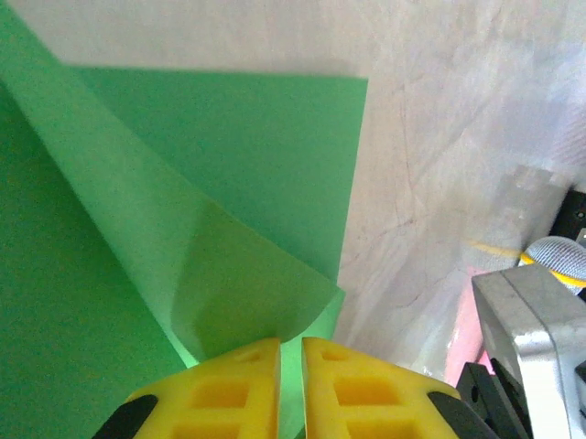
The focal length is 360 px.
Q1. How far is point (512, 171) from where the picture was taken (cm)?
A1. 22.4

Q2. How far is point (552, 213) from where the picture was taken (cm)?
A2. 36.9

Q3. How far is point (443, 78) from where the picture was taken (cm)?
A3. 12.8

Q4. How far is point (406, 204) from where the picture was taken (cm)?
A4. 14.2

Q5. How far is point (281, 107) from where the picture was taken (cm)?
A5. 8.1

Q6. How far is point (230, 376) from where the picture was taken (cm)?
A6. 7.0

